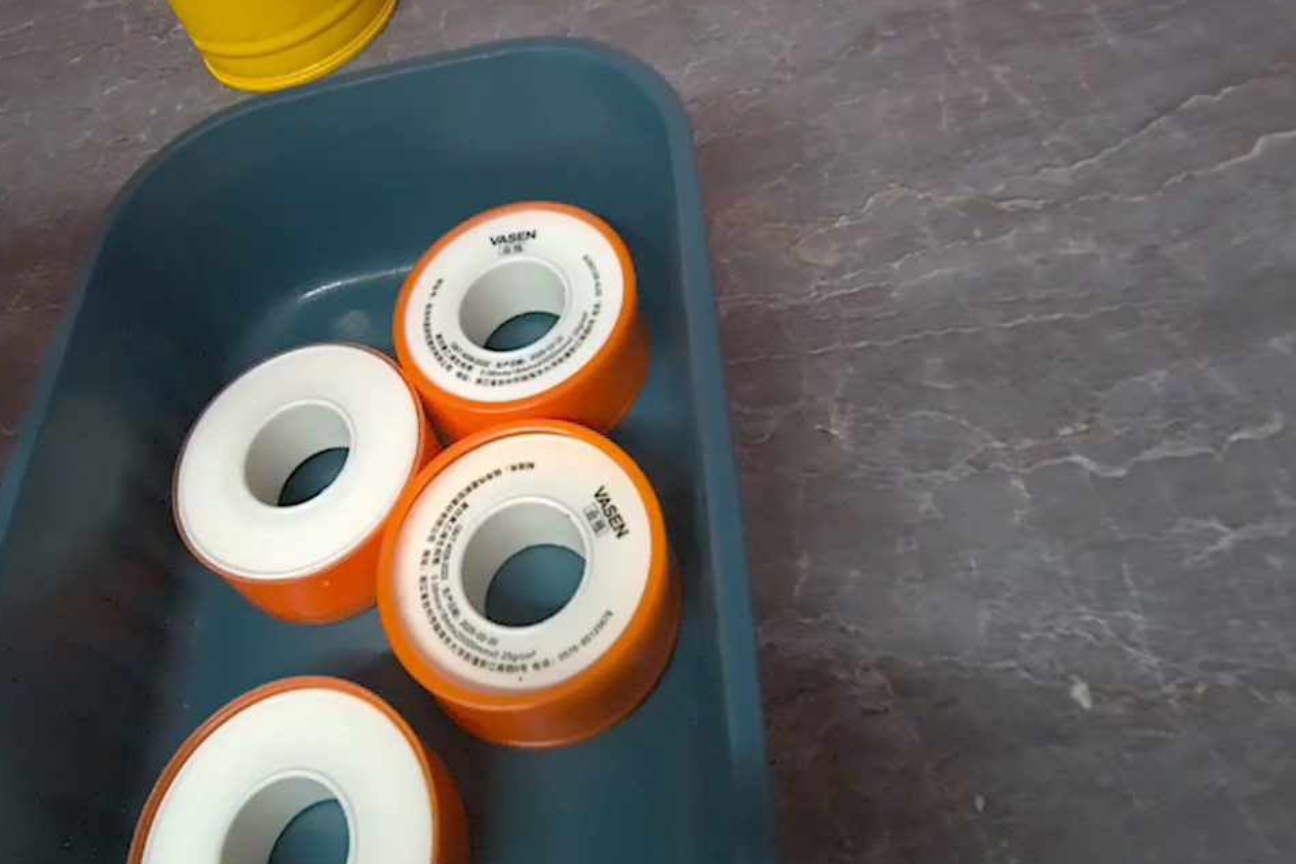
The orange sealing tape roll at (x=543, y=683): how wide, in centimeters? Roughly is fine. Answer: Close to 7 centimeters.
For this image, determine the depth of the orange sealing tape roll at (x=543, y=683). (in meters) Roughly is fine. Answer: Maybe 0.20 meters.
